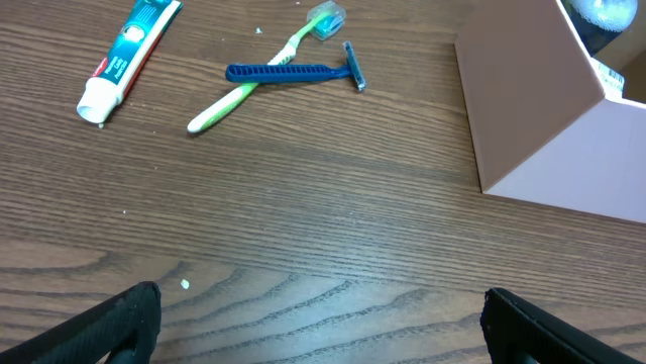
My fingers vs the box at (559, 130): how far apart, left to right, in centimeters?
13.4 cm right
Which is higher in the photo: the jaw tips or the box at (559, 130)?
the box at (559, 130)
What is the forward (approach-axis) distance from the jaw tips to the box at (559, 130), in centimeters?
10.8 cm
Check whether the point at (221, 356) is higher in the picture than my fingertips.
no
